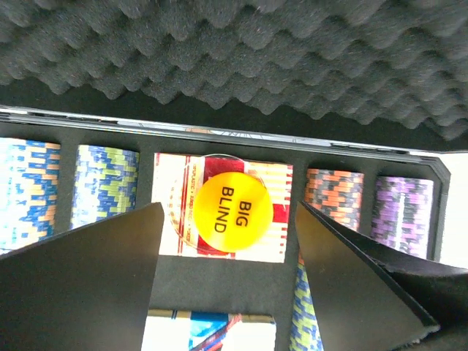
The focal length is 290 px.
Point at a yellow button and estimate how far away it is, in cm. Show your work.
Location: (232, 206)
Endpoints: (195, 223), (270, 198)
Size in the image = √((270 - 195)² + (223 - 198)²) = 79 px
True size ≈ 4.8 cm
Distance = focal length · true size / size in the image = 290 · 4.8 / 79 = 17.6 cm
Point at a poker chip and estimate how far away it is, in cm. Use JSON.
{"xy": [106, 175], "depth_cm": 17.5}
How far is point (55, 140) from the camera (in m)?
0.186
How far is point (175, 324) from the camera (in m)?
0.187
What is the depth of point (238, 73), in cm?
15.6
